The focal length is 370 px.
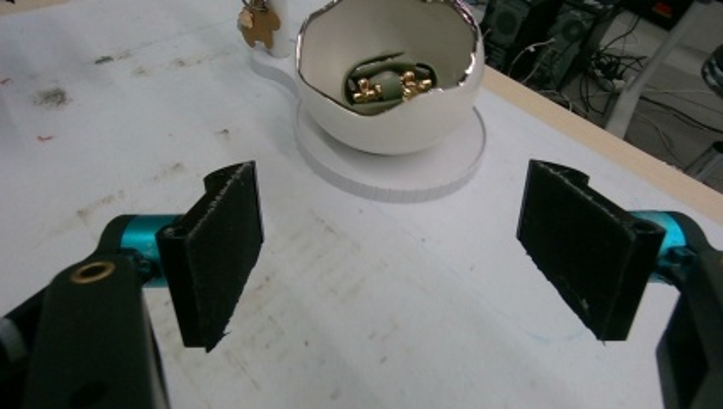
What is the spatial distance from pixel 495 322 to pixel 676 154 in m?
1.570

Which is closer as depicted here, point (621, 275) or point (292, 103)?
point (621, 275)

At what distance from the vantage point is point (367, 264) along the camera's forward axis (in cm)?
24.5

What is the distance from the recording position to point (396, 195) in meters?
0.276

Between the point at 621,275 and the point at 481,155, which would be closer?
the point at 621,275

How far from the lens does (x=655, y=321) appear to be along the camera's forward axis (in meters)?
0.237

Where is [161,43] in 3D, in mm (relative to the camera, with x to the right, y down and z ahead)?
(-213, -172, 393)

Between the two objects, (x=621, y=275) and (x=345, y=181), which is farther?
(x=345, y=181)

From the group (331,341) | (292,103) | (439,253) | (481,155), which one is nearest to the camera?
(331,341)

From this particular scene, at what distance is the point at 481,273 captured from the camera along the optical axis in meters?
0.249

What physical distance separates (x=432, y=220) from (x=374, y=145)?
0.070 m

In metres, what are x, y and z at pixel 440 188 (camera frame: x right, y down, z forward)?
(0.060, -0.012, 0.280)

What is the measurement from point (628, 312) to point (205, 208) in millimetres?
91

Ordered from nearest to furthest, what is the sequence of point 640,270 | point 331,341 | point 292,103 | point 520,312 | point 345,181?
point 640,270, point 331,341, point 520,312, point 345,181, point 292,103

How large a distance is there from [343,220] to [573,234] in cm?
19.1

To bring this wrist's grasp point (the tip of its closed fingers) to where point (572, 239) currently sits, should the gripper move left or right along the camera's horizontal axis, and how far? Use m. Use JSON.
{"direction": "right", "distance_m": 0.041}

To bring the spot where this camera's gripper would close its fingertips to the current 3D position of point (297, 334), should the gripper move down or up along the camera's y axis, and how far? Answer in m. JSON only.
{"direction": "down", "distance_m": 0.068}

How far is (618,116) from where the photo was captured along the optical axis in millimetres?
1362

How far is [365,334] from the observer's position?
21.5 cm

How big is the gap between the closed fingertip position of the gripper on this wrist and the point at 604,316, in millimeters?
58

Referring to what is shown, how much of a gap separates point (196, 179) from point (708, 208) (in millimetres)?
433

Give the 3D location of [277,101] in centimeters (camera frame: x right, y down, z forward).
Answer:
(-7.9, -9.6, 34.7)

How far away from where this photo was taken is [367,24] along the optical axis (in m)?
0.301

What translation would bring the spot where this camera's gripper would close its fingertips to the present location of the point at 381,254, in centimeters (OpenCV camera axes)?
(0.5, 2.8, 13.8)

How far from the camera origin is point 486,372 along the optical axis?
208 mm

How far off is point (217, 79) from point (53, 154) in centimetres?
15.0

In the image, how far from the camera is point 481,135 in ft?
1.055
